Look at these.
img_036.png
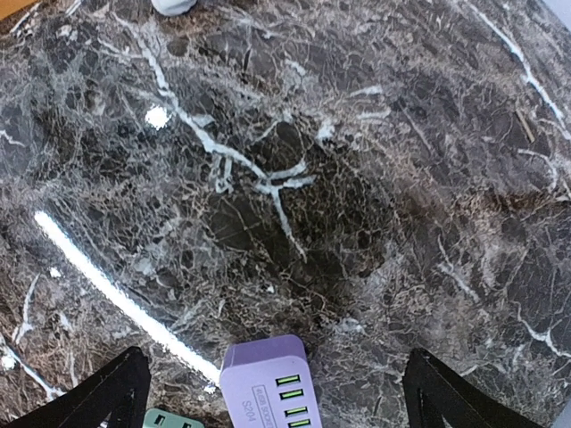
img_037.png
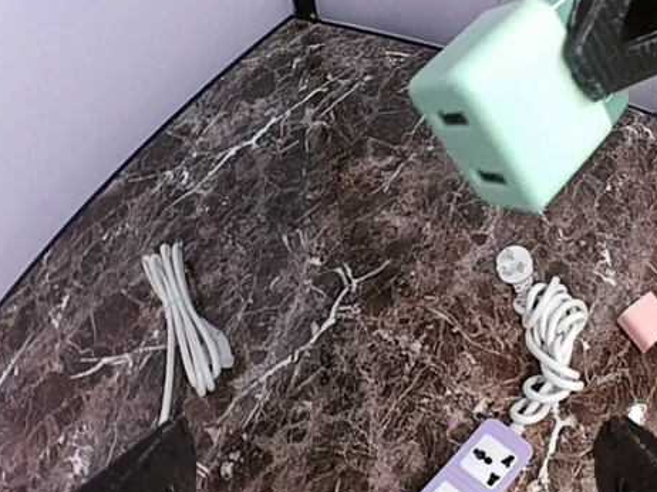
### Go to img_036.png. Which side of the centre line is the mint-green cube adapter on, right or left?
left

